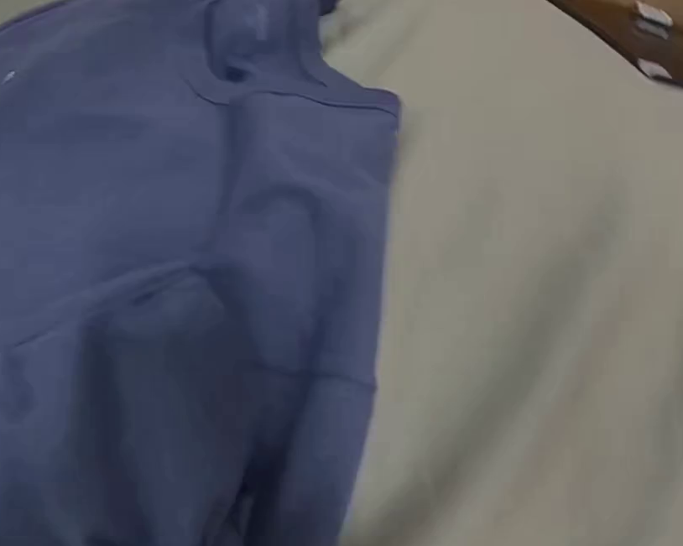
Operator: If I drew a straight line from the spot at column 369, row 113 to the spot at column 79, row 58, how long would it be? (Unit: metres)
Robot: 0.160 m
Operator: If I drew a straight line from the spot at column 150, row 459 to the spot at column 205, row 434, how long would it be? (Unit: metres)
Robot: 0.017 m
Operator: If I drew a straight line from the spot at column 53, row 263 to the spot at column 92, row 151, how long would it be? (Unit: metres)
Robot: 0.066 m
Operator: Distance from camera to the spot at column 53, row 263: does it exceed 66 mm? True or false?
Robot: True
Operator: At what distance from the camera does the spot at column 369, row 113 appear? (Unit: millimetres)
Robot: 229 mm
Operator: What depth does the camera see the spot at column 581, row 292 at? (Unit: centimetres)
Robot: 17.7 cm
